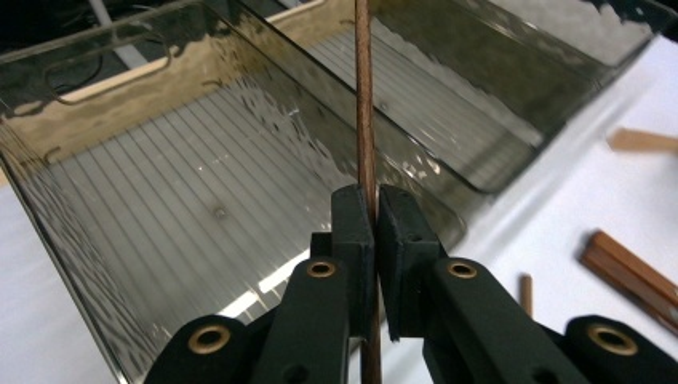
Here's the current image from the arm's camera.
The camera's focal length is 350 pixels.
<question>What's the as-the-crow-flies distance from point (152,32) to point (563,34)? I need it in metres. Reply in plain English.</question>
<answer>Close to 0.417 m.</answer>
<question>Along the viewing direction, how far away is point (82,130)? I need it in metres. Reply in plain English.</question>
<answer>Maybe 0.264 m.</answer>
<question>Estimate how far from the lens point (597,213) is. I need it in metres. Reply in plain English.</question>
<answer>It's about 0.280 m away.</answer>
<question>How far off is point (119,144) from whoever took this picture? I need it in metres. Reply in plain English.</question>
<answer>The depth is 0.272 m.</answer>
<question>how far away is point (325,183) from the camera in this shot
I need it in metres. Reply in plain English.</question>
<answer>It's roughly 0.266 m from the lens.</answer>
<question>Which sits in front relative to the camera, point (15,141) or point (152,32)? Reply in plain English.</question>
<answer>Point (15,141) is in front.</answer>
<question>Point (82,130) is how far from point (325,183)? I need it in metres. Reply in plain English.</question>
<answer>The distance is about 0.191 m.</answer>
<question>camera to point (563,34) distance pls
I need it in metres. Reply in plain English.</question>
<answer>Maybe 0.388 m.</answer>
